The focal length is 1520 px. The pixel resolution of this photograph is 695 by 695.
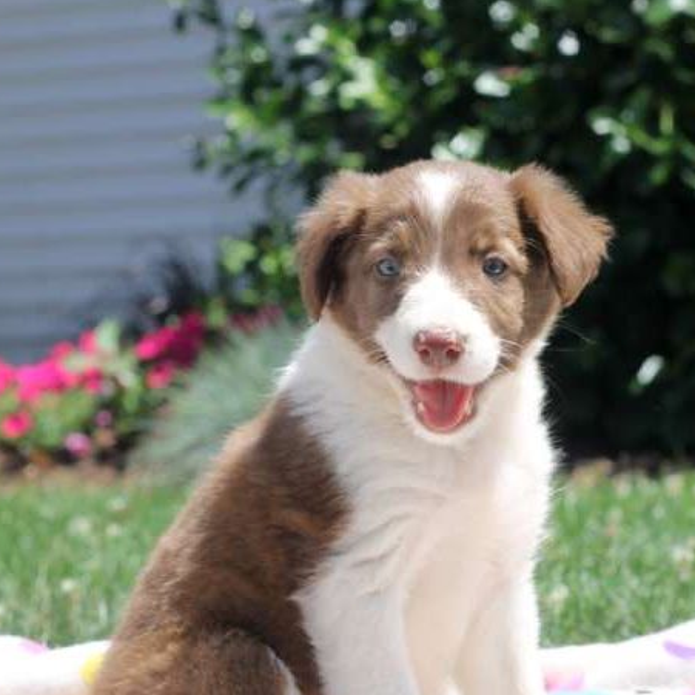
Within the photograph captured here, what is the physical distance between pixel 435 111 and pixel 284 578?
211 inches

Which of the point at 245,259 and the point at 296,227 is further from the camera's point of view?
the point at 245,259

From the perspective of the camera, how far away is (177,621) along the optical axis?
3.31 m

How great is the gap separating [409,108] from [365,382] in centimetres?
512

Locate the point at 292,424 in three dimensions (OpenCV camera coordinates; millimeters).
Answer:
(-126, 174, 3436)

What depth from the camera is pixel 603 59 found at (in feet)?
26.2

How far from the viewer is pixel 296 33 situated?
9348mm

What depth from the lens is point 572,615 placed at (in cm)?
480

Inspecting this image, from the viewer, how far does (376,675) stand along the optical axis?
3.13m

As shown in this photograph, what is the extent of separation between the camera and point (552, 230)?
337 cm

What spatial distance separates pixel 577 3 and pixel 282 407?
4.72 metres

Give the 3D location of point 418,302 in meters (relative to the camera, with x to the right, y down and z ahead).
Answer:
(0.14, -0.09, 3.10)

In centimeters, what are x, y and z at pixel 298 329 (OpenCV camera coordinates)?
(-29, -11, 884)

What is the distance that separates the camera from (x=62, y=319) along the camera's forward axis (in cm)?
1256

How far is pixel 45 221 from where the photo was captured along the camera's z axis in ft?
41.9

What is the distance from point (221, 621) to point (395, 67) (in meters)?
5.55

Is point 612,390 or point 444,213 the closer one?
point 444,213

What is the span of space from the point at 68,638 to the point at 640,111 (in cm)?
411

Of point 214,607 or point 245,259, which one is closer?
point 214,607

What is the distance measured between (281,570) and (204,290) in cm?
787

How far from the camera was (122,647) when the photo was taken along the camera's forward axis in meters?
3.38
